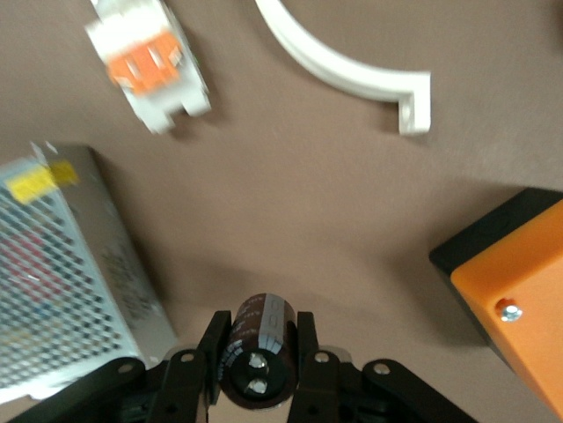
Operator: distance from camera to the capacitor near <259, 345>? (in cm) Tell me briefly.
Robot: The camera is 12.4 centimetres from the capacitor near <259, 345>.
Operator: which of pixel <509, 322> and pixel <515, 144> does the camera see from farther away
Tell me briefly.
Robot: I think pixel <515, 144>.
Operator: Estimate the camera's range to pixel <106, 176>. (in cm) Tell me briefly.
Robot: Roughly 19.0 centimetres.
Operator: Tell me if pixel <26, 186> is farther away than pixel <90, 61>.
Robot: No.
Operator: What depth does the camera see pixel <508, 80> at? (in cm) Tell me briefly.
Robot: Its depth is about 17.5 centimetres.
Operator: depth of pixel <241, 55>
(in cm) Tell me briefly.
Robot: I'd estimate 17.6 centimetres.
